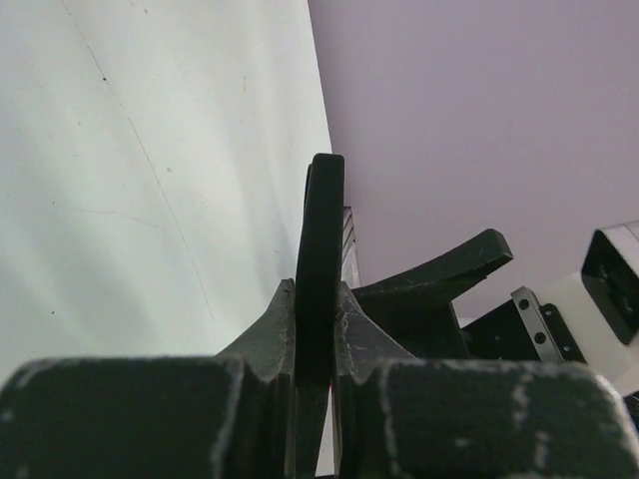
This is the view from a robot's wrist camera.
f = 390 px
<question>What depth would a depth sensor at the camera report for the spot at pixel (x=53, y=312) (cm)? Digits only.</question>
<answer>21.2</answer>
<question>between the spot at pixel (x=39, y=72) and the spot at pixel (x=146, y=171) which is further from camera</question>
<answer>spot at pixel (x=146, y=171)</answer>
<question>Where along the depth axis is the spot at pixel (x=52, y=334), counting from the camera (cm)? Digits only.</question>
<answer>21.1</answer>
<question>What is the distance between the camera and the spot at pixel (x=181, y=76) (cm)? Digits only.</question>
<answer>31.3</answer>
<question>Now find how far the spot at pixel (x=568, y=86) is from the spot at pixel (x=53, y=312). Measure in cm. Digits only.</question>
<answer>71.0</answer>
